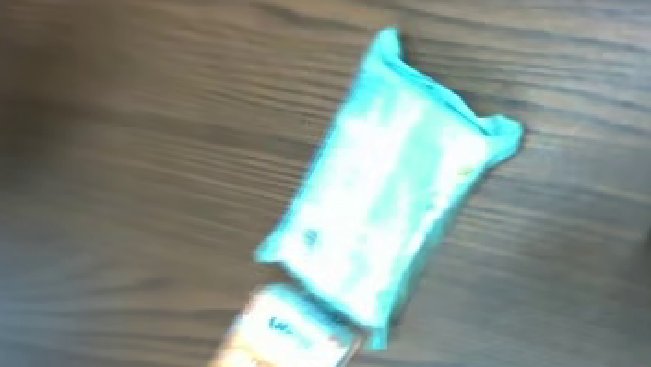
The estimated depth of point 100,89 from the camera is 14.4 in.
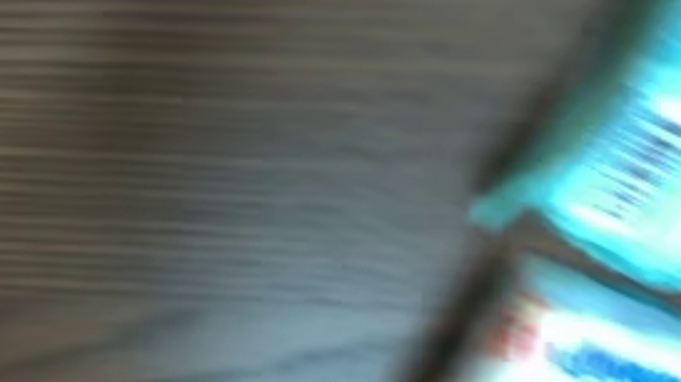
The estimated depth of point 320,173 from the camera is 7.3 in.
